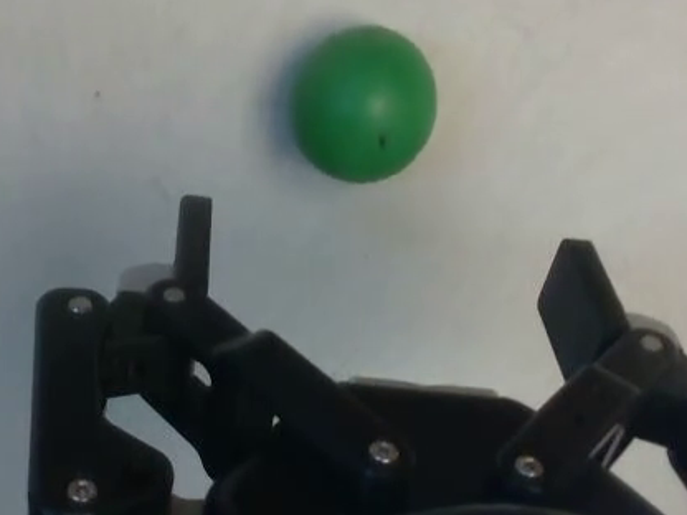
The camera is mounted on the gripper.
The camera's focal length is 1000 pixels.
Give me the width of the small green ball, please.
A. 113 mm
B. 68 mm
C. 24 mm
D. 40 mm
D.
